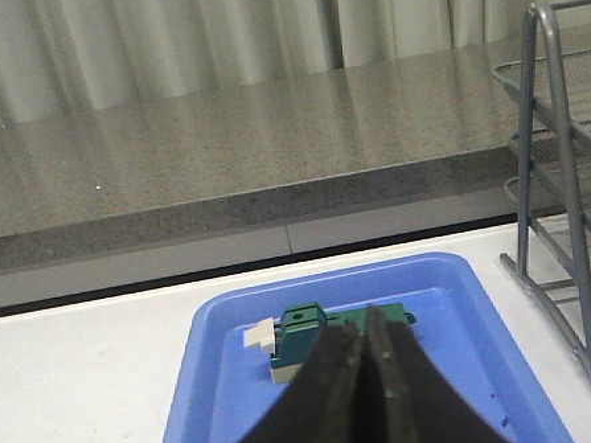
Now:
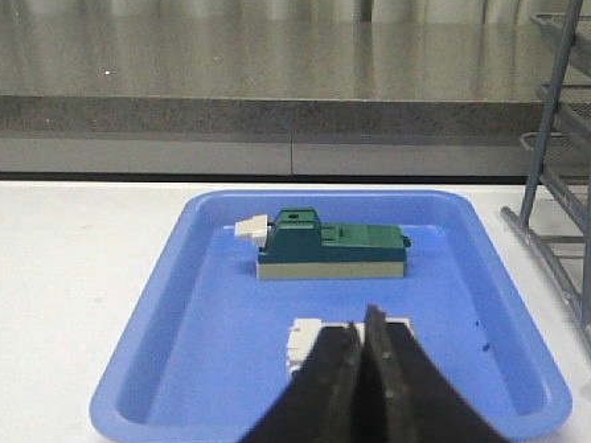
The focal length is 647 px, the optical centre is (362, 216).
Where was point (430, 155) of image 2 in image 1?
[421, 211]
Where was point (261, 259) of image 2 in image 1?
[274, 365]
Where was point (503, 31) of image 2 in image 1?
[474, 54]
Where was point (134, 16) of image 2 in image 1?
[115, 108]
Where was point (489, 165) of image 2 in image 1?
[481, 210]
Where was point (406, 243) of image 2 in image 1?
[411, 320]
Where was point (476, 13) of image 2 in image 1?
[444, 41]
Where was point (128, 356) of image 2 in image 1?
out of view
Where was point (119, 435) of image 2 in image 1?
out of view
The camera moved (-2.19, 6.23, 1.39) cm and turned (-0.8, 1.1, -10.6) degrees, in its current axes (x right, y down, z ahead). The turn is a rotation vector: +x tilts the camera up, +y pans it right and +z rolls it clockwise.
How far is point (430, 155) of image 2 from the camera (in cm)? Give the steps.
Match in image 1: (421, 211)
Lens distortion: small
With the camera's turn undone = (421, 211) rotated by (0.8, -1.1, 10.6) degrees = (409, 212)
Shift in y = 212 - 155 = 57 px
Pixels from centre = 212 - 216 = -4 px
Depth = (focal length · move down - pixels from centre · move ahead) / shift = (647 · 6.23 - (-4) · 1.39) / 57 = (4030.81 - (-5.56)) / 57 = 4036.37 / 57 = 70.8 cm
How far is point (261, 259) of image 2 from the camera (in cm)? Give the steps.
Match in image 1: (274, 365)
Lens distortion: small
With the camera's turn undone = (274, 365) rotated by (0.8, -1.1, 10.6) degrees = (237, 336)
Shift in y = 336 - 259 = 77 px
Pixels from centre = 336 - 216 = 120 px
Depth = (focal length · move down - pixels from centre · move ahead) / shift = (647 · 6.23 - 120 · 1.39) / 77 = (4030.81 - 166.8) / 77 = 3864.01 / 77 = 50.2 cm
